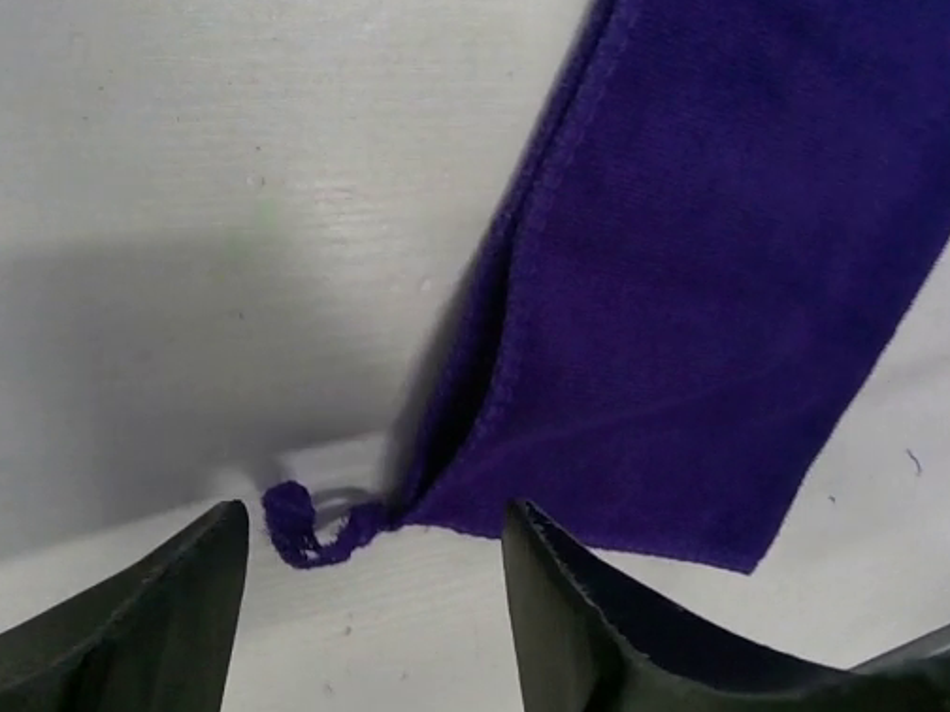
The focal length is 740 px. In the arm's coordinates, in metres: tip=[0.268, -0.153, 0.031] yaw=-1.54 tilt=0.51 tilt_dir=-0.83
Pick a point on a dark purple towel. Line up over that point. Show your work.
Dark purple towel: pixel (768, 144)
Going straight down, the gripper lands at: (340, 448)
Gap right in the picture ≈ 0.105 m
Gap up in the picture ≈ 0.062 m
Picture right, in the arm's axes = (cos(yaw), sin(yaw)) = (cos(-1.54), sin(-1.54)) = (0.031, -1.000)
Picture up, in the arm's axes = (-sin(yaw), cos(yaw)) = (1.000, 0.031)
Move = gap right · picture right + gap up · picture up = 0.105 · (0.031, -1.000) + 0.062 · (1.000, 0.031) = (0.065, -0.103) m
Goal = tip + move = (0.268, -0.153) + (0.065, -0.103) = (0.333, -0.256) m
Distance to move = √(0.065² + (-0.103)²) = 0.122 m
Lined up to begin with (within 0.02 m)? 0.122 ≥ 0.02, so no
